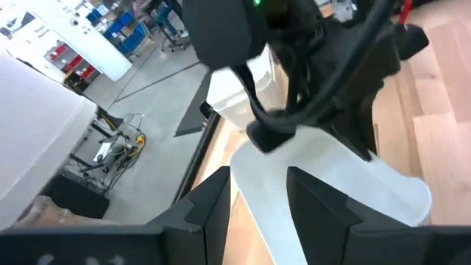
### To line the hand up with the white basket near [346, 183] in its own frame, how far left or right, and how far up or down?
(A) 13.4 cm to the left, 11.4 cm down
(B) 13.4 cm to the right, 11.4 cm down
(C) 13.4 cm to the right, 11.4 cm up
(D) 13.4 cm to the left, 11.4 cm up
B

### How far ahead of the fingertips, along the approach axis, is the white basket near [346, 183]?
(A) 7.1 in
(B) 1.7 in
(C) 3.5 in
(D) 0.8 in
A

